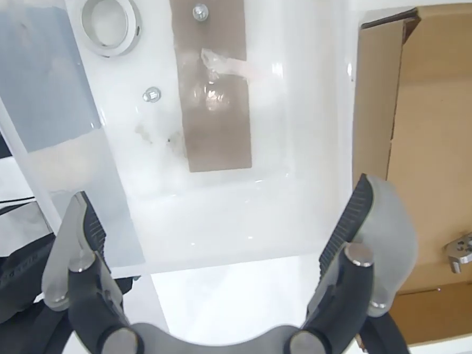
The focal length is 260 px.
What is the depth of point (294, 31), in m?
0.203
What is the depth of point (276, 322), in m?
0.349
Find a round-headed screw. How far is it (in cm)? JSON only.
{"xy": [201, 11], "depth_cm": 19.5}
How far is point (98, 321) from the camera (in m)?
0.067
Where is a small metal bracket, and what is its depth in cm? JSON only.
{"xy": [467, 250], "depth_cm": 26.8}
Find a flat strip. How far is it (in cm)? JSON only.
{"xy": [213, 121], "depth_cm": 23.4}
